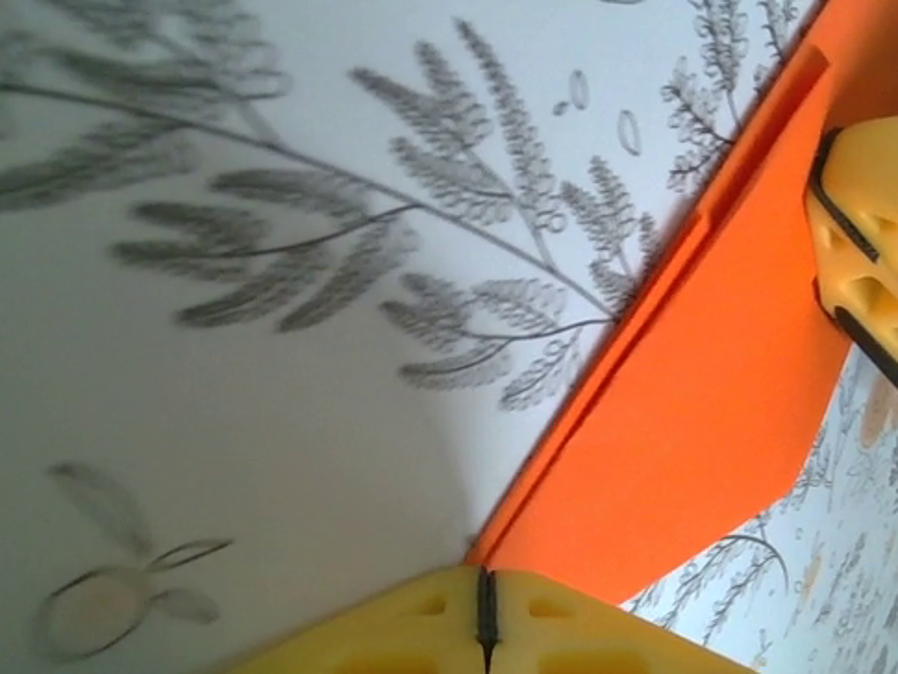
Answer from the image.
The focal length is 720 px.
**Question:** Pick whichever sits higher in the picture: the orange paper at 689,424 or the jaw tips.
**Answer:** the orange paper at 689,424

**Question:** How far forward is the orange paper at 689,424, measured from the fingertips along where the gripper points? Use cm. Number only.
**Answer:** 4.3

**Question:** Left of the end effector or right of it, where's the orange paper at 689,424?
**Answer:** right

